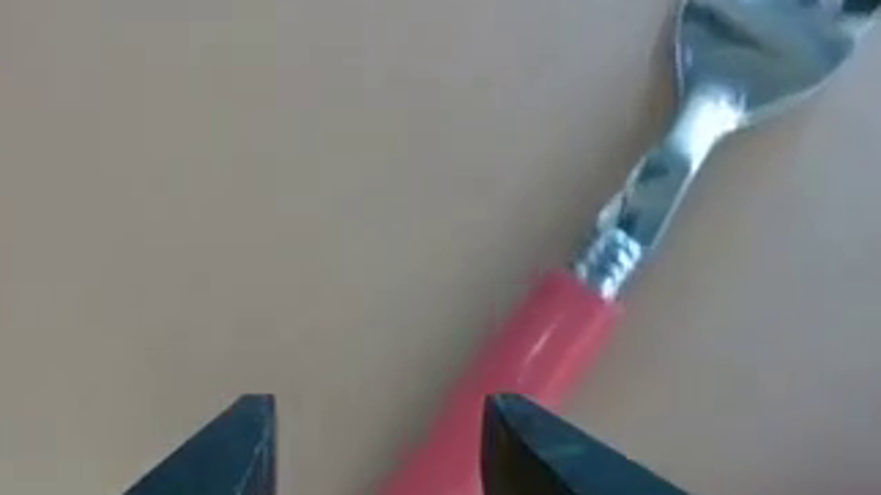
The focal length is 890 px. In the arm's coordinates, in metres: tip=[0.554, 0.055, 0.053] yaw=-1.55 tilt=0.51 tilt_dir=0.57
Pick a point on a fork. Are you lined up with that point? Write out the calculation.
Fork: at (532, 362)
Spot straight below the gripper: (448, 422)
Error right in the picture ≈ 0.014 m
Error up in the picture ≈ 0.010 m
Picture right, in the arm's axes = (cos(yaw), sin(yaw)) = (cos(-1.55), sin(-1.55)) = (0.021, -1.000)
Picture up, in the arm's axes = (-sin(yaw), cos(yaw)) = (1.000, 0.021)
Move = error right × picture right + error up × picture up = 0.014 × (0.021, -1.000) + 0.010 × (1.000, 0.021) = (0.010, -0.014) m
New position = tip + move = (0.554, 0.055) + (0.010, -0.014) = (0.564, 0.041) m
Distance to move = √(0.010² + (-0.014)²) = 0.017 m
Lined up (within 0.02 m)? 0.017 < 0.02, so yes
